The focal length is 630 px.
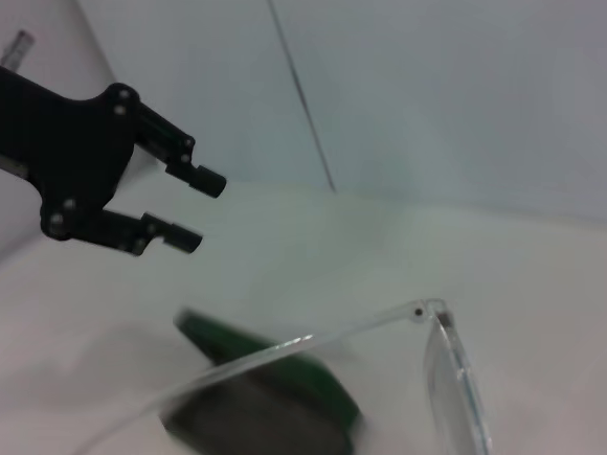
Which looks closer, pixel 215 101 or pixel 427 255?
pixel 427 255

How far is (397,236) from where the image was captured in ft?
2.124

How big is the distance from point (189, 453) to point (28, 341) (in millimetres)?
291

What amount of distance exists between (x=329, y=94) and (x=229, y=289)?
24.9 centimetres

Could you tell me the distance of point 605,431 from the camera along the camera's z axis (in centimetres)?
39.5

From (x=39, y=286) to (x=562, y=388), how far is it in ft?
1.979

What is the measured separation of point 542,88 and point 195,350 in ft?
1.259

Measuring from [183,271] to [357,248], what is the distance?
199 mm

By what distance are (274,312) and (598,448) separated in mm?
298

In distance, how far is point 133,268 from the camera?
745 mm

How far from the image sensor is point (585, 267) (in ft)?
1.734

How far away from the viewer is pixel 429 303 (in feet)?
1.777

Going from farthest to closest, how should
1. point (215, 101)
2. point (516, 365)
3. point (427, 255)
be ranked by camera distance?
point (215, 101), point (427, 255), point (516, 365)

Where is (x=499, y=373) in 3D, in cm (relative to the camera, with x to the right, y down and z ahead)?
(14.2, 10.6, 45.7)

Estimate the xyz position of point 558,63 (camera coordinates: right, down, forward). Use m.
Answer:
(0.209, -0.135, 0.523)

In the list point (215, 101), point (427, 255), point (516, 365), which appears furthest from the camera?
point (215, 101)

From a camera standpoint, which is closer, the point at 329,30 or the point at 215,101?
the point at 329,30

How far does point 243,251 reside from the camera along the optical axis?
0.709 m

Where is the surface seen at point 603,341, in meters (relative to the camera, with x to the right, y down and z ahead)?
(0.216, 0.082, 0.457)

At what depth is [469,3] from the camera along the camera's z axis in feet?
1.810

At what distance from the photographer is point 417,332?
51.8cm

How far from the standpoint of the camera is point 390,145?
2.308 feet

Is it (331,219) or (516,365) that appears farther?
(331,219)
